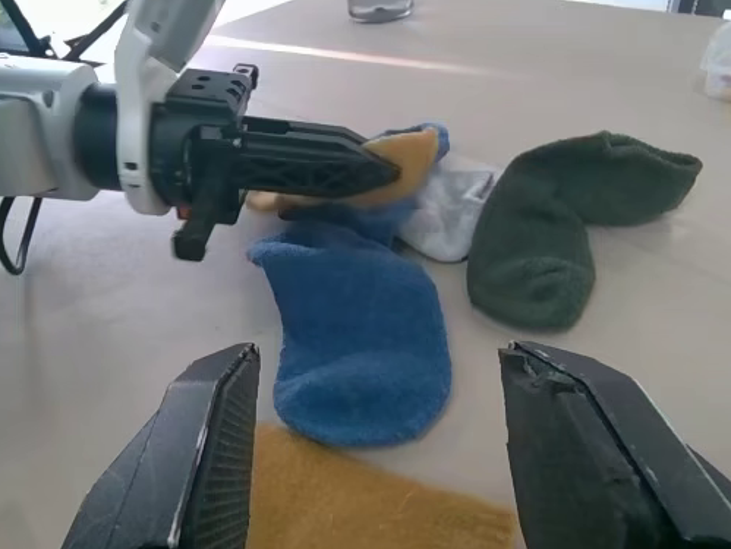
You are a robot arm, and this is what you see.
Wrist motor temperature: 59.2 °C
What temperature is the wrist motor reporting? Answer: The wrist motor is reporting 59.2 °C.
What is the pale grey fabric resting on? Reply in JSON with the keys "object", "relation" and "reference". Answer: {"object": "pale grey fabric", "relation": "on", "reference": "table"}
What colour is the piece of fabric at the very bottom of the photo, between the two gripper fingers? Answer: It is a mustard or orange-yellow colour.
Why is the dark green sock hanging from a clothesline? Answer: The dark green sock isn't on a clothesline; it's lying on the table.
What is the distance between the camera and the pale grey sock @ <457, 201> in centimetres? Just the number. Answer: 35.7
